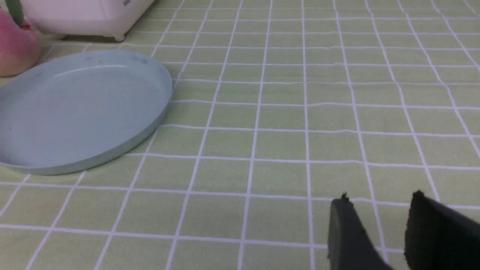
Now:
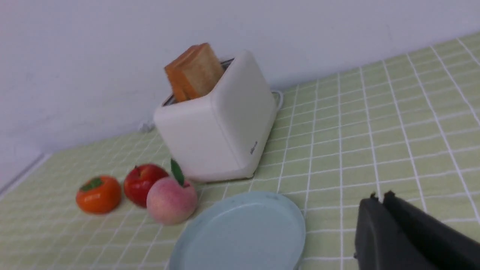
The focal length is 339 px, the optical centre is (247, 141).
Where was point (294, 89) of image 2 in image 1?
out of view
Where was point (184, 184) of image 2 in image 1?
[22, 24]
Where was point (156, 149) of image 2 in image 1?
out of view
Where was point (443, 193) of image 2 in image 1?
[326, 81]
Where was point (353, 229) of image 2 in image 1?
[226, 103]
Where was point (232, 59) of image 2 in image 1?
out of view
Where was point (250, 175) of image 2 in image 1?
[120, 37]
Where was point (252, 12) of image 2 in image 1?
out of view
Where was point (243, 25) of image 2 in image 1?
out of view
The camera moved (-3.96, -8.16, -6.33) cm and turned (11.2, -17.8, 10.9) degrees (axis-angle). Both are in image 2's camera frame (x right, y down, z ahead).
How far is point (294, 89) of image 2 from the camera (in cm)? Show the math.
Same point in image 1: out of view, so can't triangulate
Depth by eye: about 79.7 cm
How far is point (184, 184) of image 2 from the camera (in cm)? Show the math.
Same point in image 1: (22, 24)
Lens distortion: small
Without the rotation = (22, 24) rotated by (-11.2, 17.8, -10.9) degrees = (147, 133)
Parallax in y = 133 - 184 = -51 px
Pixels from centre = 133 - 141 = -8 px
Depth = (focal length * move down - pixels from centre * move ahead) / parallax = (339 * (-8.16) - (-8) * (-6.33)) / (-51) = (-2766.24 - 50.64) / (-51) = -2816.88 / (-51) = 55.2 cm
